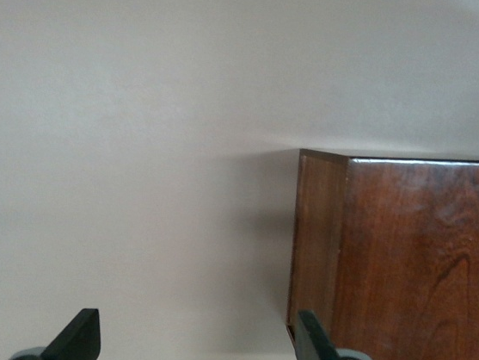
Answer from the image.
lateral correction for the block seen at <390, 269> ... right
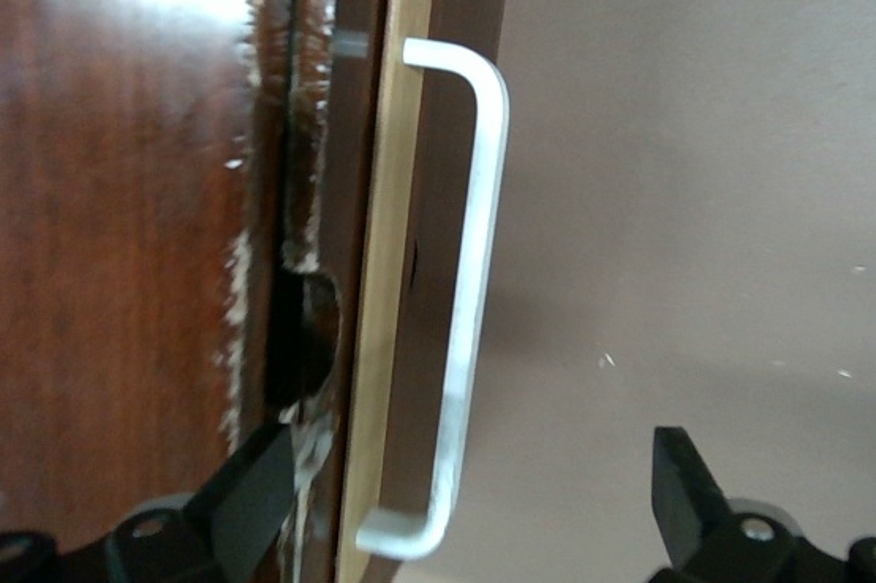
lateral correction for the white handle seen at <399, 536> ... left
